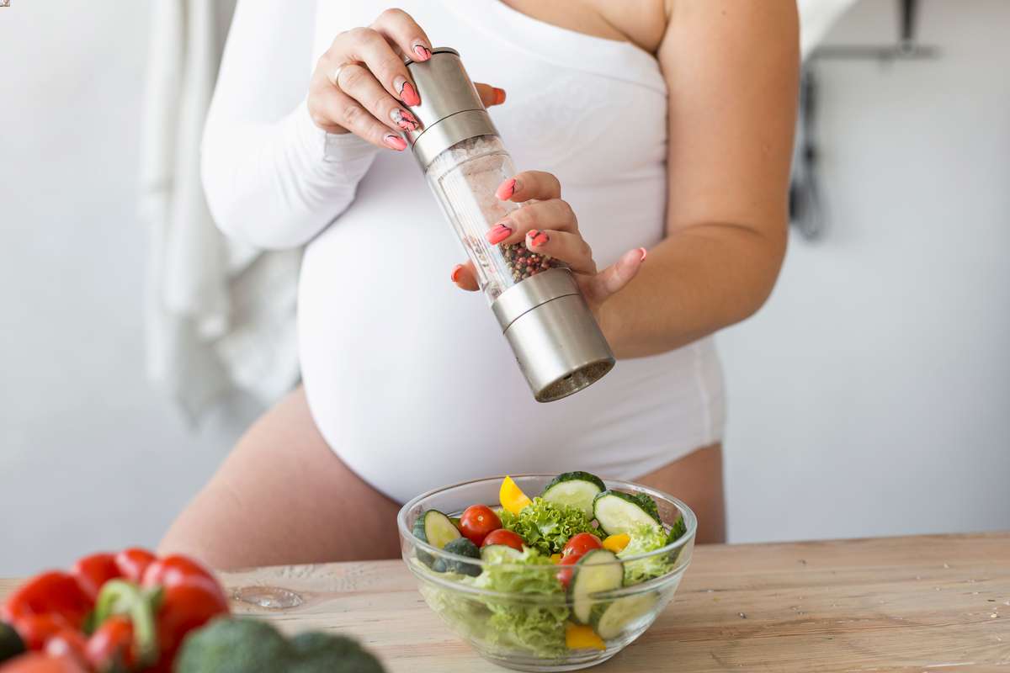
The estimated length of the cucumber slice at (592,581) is 4.2 cm.
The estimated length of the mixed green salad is 15.0 cm.
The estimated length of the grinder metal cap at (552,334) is 7.6 cm.
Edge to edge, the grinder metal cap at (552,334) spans 5.4 cm.
